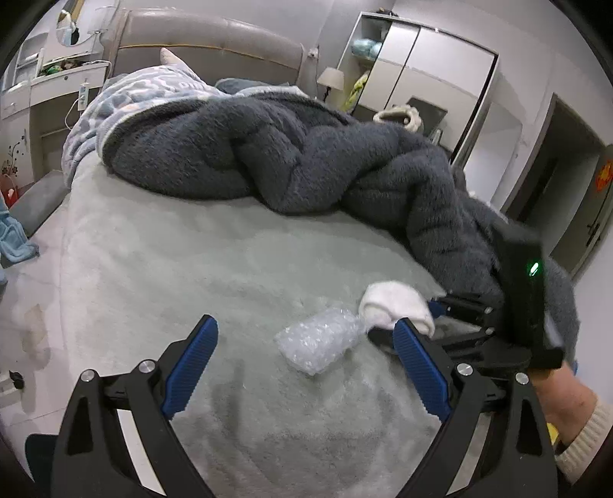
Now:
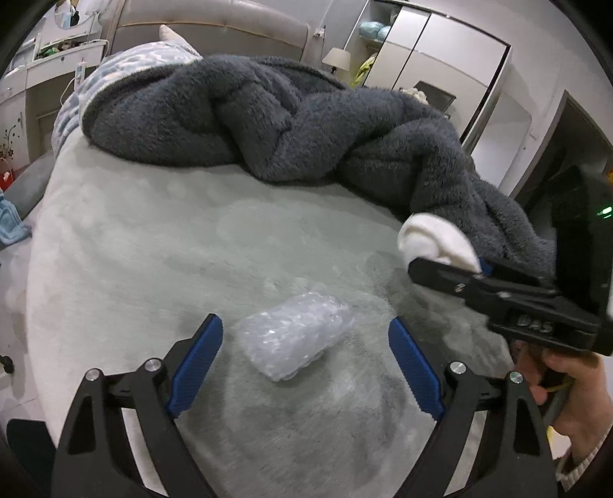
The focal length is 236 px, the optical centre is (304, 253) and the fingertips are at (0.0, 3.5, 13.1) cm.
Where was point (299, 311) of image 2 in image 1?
[326, 322]
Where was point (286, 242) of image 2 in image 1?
[305, 268]
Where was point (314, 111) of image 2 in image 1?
[321, 149]
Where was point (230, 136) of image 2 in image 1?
[247, 172]
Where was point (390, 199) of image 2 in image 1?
[388, 224]
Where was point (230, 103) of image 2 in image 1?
[249, 145]
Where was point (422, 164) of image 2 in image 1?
[415, 192]
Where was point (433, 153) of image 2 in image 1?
[425, 183]
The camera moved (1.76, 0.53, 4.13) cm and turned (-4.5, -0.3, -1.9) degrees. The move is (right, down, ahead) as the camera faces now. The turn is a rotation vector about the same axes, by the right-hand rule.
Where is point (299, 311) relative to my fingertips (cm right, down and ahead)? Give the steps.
Same point in image 1: (326, 322)
Lens distortion: small
Without the rotation = (326, 322) rotated by (4.5, 0.3, 1.9) degrees = (325, 303)
Disparity in x = 325 - 299 = 26 px
Pixels from centre = 325 - 304 = 21 px
Depth = (focal length * move right - pixels from centre * move ahead) / disparity = (236 * 1.76 - 21 * 4.13) / 26 = (415.36 - 86.73) / 26 = 328.63 / 26 = 12.6 cm
Right of the camera = (x - centre x) * depth / focal length = (299 - 304) * 12.6 / 236 = -0.3 cm
Down from the camera = (y - centre y) * depth / focal length = (311 - 253) * 12.6 / 236 = 3.1 cm
From the fingertips = (right, down, depth) - fingertips = (-0.3, 3.1, 12.6) - (0.0, 3.5, 13.1) = (-0.3, -0.4, -0.5) cm
Between the fingers? yes
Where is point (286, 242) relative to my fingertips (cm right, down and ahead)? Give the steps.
Same point in image 1: (305, 268)
Lens distortion: small
Without the rotation = (305, 268) rotated by (4.5, 0.3, 1.9) degrees = (306, 249)
Disparity in x = 306 - 286 = 20 px
Pixels from centre = 306 - 304 = 2 px
Depth = (focal length * move right - pixels from centre * move ahead) / disparity = (236 * 1.76 - 2 * 4.13) / 20 = (415.36 - 8.26) / 20 = 407.1 / 20 = 20.4 cm
Right of the camera = (x - centre x) * depth / focal length = (286 - 304) * 20.4 / 236 = -1.6 cm
Down from the camera = (y - centre y) * depth / focal length = (242 - 253) * 20.4 / 236 = -1.0 cm
From the fingertips = (right, down, depth) - fingertips = (-1.6, -1.0, 20.4) - (0.0, 3.5, 13.1) = (-1.6, -4.5, 7.3) cm
Between the fingers? no
